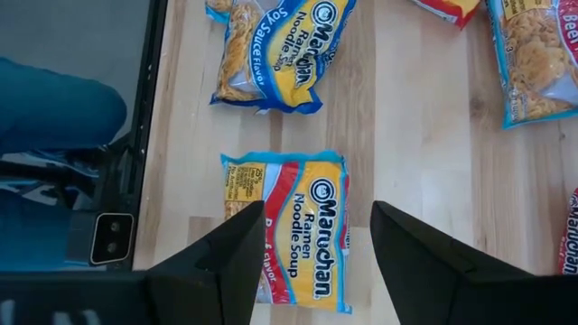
The along-axis distance from the fingertips to the packet at (298, 181) works out to 13 centimeters.
